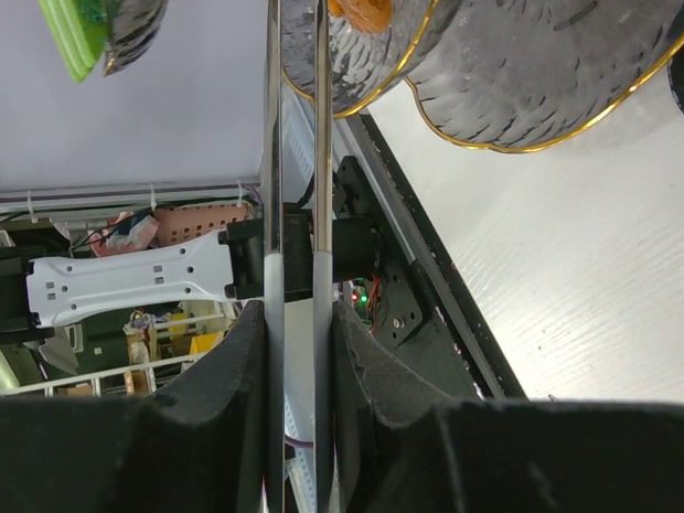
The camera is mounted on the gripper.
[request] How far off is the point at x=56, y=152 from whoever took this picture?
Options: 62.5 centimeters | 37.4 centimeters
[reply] 62.5 centimeters
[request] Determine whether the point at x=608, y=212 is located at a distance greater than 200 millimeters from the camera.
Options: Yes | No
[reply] Yes
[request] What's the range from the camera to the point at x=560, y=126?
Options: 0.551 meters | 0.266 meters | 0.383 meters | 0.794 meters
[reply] 0.266 meters
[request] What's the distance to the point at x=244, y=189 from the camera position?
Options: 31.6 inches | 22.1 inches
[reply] 31.6 inches
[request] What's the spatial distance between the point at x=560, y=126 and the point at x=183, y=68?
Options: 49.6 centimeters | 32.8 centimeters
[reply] 49.6 centimeters
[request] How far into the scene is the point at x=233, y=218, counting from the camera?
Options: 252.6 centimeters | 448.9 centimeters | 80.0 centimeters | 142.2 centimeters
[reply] 80.0 centimeters
